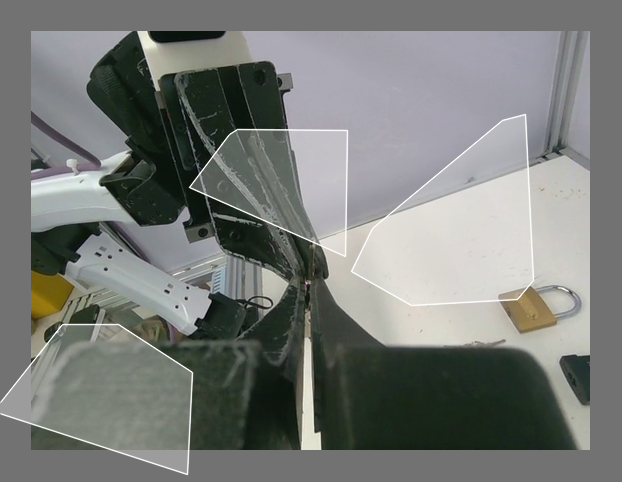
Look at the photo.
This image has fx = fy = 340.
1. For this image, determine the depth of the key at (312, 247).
Roughly 15.7 cm.
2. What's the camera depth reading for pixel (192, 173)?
Roughly 20.4 cm.
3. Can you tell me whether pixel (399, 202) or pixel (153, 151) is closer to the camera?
Pixel (153, 151).
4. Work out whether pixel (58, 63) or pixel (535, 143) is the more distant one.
Pixel (535, 143).
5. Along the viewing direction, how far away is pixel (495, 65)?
Roughly 64.8 cm.
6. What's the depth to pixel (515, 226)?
Roughly 63.0 cm.
